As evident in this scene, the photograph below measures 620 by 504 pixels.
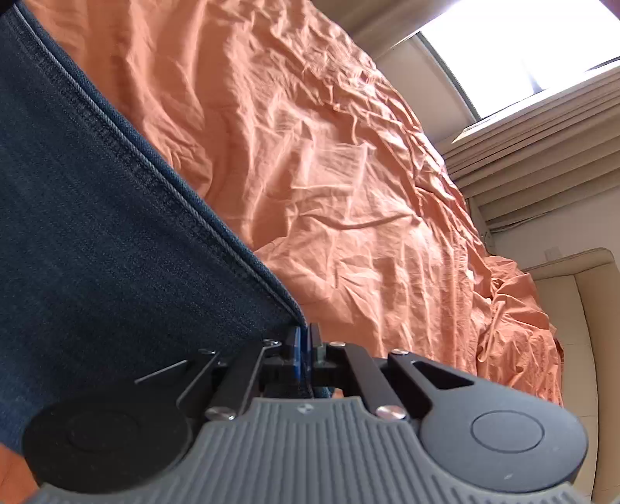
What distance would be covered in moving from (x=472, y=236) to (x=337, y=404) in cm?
81.3

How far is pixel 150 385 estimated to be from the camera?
6.1 cm

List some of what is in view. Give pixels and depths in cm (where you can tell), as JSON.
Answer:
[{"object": "cream headboard", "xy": [586, 302]}, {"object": "wrinkled orange sheet", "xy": [348, 174], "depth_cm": 35.1}, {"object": "jeans", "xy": [97, 232]}, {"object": "window", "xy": [523, 46]}]

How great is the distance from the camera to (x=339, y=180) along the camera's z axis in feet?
1.091

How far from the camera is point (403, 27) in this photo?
35.11 inches

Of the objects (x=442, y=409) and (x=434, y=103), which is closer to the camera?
(x=442, y=409)

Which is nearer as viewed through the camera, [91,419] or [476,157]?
[91,419]

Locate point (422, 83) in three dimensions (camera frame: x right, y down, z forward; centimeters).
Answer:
(55.5, -87.1, 114.7)

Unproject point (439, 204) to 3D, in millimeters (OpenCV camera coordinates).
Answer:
(280, -123, 569)

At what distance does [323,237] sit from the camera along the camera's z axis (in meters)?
0.289

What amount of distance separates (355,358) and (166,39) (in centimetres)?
34.7

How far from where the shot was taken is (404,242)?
425 millimetres

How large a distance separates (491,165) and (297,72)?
4.069 feet

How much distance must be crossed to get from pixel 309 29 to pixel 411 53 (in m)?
0.922

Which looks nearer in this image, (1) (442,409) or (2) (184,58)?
(1) (442,409)

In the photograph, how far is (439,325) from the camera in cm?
42.1

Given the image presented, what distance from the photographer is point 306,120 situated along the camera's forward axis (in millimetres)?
342

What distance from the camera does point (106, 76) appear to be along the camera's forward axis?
0.555ft
